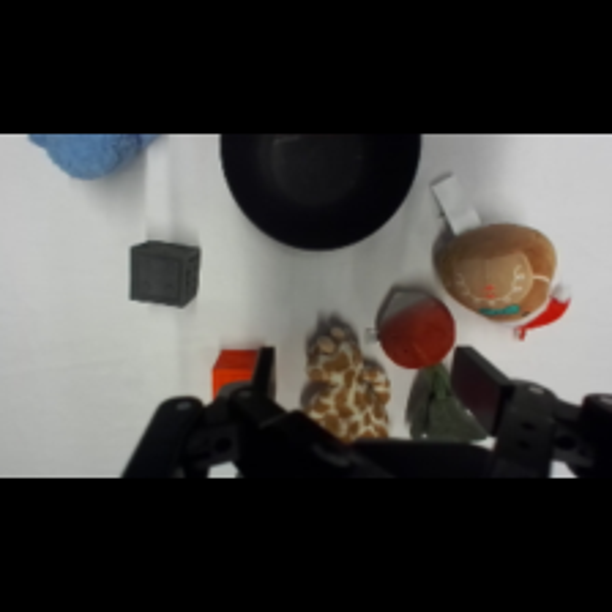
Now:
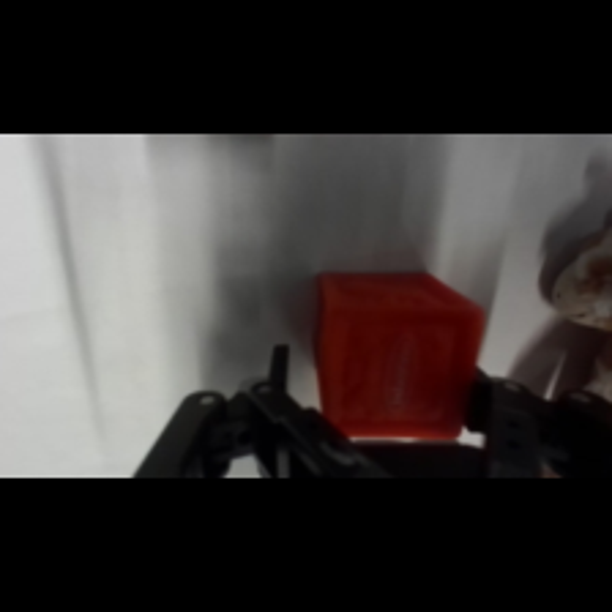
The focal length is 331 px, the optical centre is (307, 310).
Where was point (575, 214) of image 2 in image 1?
[316, 330]
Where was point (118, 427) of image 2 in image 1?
[134, 410]
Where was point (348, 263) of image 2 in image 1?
[229, 345]
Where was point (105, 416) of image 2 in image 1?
[128, 404]
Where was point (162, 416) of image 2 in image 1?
[153, 405]
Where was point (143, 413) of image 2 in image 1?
[145, 404]
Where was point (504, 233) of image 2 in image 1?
[289, 336]
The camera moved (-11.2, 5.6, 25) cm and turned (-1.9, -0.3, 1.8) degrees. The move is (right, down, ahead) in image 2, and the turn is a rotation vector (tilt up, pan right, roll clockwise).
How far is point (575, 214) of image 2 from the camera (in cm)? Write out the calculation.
Match in image 1: (316, 330)
Lens distortion: small
With the camera's turn undone = (316, 330) rotated by (1.9, 0.3, -1.8) degrees = (318, 319)
Disparity in x = 318 - 575 = -257 px
Pixels from centre = 318 - 307 = 11 px
Depth = (focal length * move right - pixels from centre * move ahead) / disparity = (331 * (-11.2) - 11 * 25) / (-257) = (-3707.2 - 275) / (-257) = -3982.2 / (-257) = 15.5 cm
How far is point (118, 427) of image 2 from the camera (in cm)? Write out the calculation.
Match in image 1: (134, 410)
Lens distortion: small
With the camera's turn undone = (134, 410) rotated by (1.9, 0.3, -1.8) degrees = (141, 403)
Disparity in y = 403 - 427 = -24 px
Pixels from centre = 403 - 310 = 93 px
Depth = (focal length * move down - pixels from centre * move ahead) / disparity = (331 * 5.6 - 93 * 25) / (-24) = (1853.6 - 2325) / (-24) = -471.4 / (-24) = 19.6 cm
